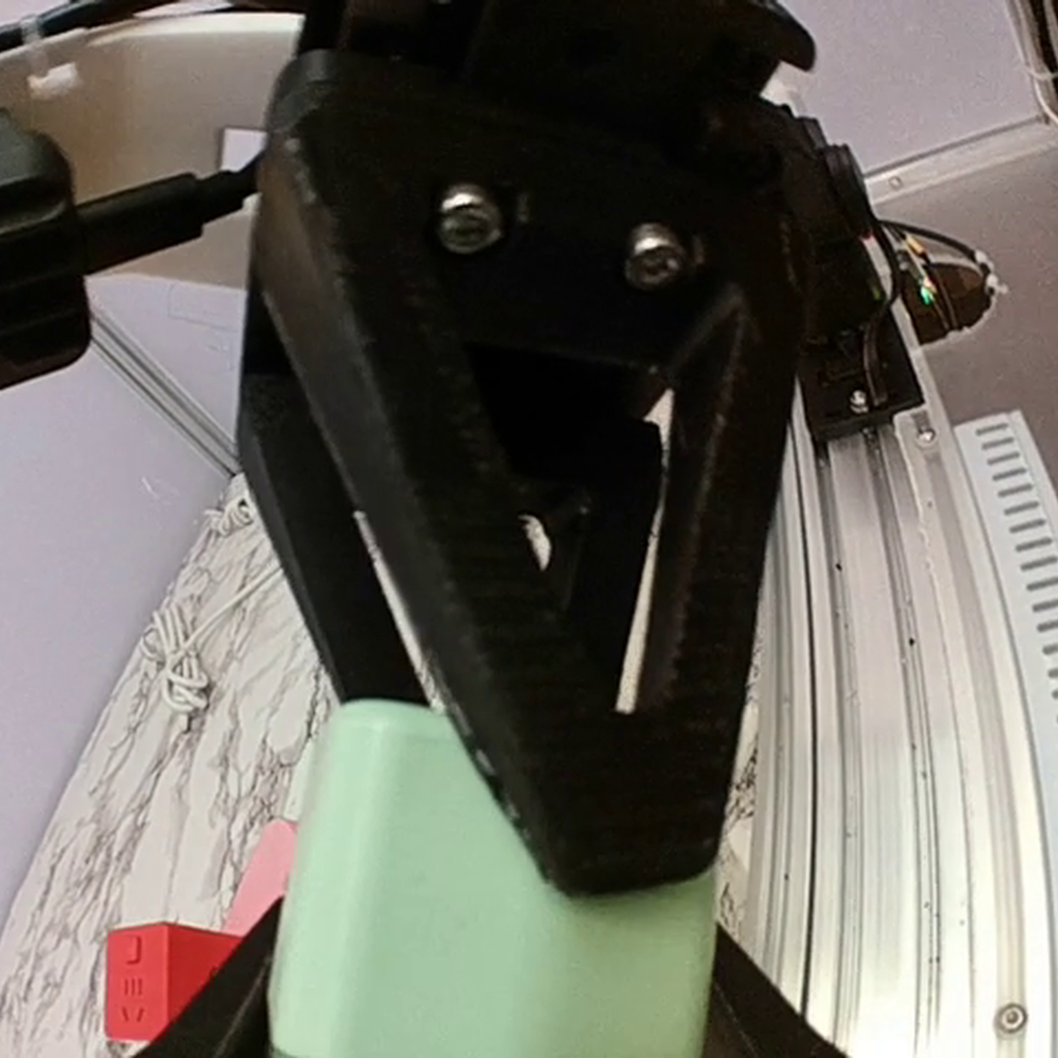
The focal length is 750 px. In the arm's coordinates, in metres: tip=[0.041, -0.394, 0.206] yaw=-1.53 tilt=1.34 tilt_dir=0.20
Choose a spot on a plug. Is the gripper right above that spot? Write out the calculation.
Plug: at (466, 904)
Spot straight below the gripper: (803, 1055)
Error right in the image ≈ 0.021 m, ignoring height (the point only appears left of the landing spot because of the viewpoint)
Error up in the image ≈ -0.012 m, ignoring height (the point only appears above the landing spot because of the viewpoint)
Image right, in the arm's axes = (cos(yaw), sin(yaw)) = (cos(-1.53), sin(-1.53)) = (0.041, -0.999)
Image up, in the arm's axes = (-sin(yaw), cos(yaw)) = (0.999, 0.041)
Move = error right × image right + error up × image up = 0.021 × (0.041, -0.999) + (-0.012) × (0.999, 0.041) = (-0.011, -0.021) m
New position = tip + move = (0.041, -0.394) + (-0.011, -0.021) = (0.030, -0.415) m
Length of the move = √((-0.011)² + (-0.021)²) = 0.024 m
Lined up (within 0.02 m)? 0.024 ≥ 0.02, so no
